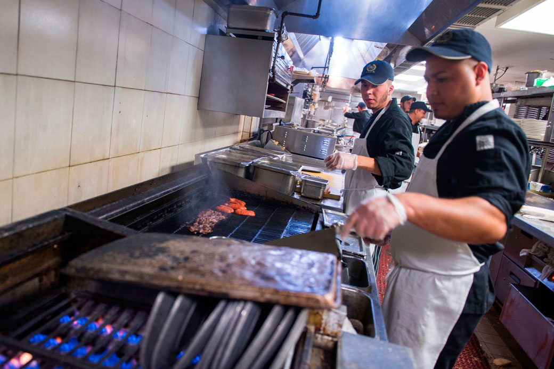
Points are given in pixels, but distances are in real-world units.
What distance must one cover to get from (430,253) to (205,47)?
2.60 m

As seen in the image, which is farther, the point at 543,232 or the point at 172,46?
the point at 543,232

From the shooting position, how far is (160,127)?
8.38ft

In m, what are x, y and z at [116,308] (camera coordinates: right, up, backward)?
(-0.51, -0.39, -1.07)

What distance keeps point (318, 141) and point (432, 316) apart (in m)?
4.80

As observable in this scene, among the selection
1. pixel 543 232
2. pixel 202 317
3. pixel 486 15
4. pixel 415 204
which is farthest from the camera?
pixel 486 15

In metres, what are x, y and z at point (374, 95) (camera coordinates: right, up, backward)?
(0.80, 0.74, -2.79)

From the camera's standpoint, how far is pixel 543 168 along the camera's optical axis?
4.97m

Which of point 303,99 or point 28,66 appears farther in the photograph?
point 303,99

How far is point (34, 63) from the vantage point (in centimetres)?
143

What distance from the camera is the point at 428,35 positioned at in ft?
13.2

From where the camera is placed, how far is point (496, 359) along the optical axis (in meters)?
2.97

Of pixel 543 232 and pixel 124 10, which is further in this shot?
pixel 543 232

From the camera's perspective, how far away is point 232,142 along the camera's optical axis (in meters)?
4.67

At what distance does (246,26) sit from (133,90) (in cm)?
138

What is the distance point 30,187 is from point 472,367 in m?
3.41

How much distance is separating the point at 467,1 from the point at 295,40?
11.7 feet

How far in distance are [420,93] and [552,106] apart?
56.1ft

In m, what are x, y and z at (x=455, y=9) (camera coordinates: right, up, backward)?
(1.69, 1.66, -3.20)

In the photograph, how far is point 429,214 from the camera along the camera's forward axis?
41.3 inches

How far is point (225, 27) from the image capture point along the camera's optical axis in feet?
11.7

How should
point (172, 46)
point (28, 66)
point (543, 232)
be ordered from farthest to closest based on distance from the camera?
point (543, 232)
point (172, 46)
point (28, 66)

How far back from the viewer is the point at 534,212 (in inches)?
139
